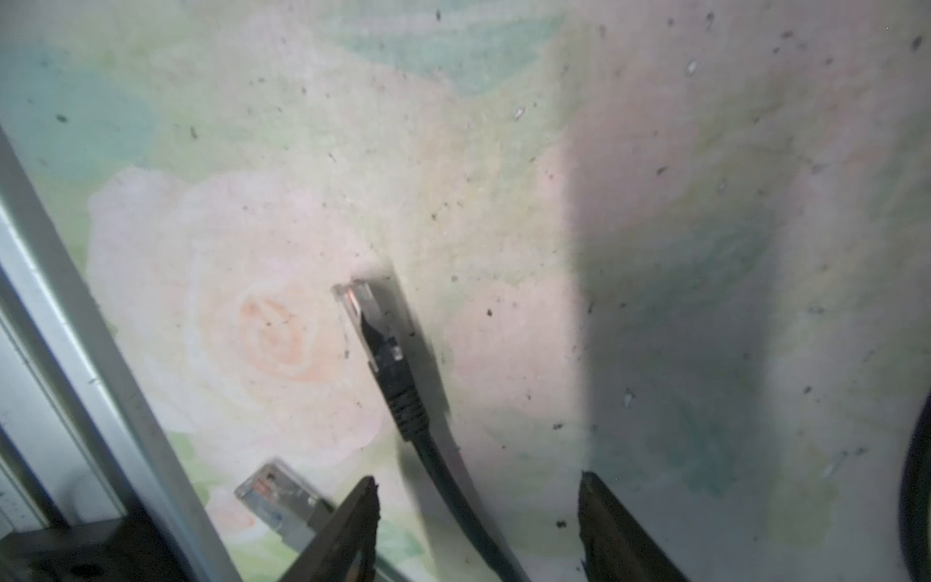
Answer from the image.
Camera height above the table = 9 centimeters
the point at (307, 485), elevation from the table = 0 centimeters
